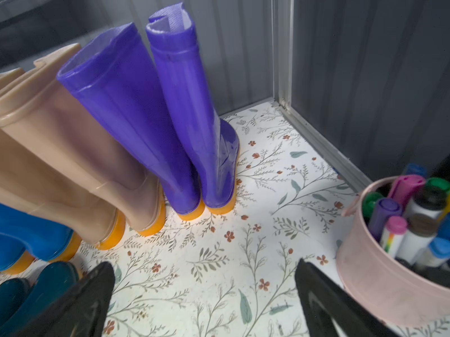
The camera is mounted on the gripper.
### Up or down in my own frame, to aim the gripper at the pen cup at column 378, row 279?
To aim directly at the pen cup at column 378, row 279, the end effector must shift, in its own frame, down.

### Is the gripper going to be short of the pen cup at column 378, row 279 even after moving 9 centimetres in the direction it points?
No

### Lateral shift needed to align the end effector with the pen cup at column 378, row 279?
Roughly 15.3 centimetres right for the pen cup at column 378, row 279.

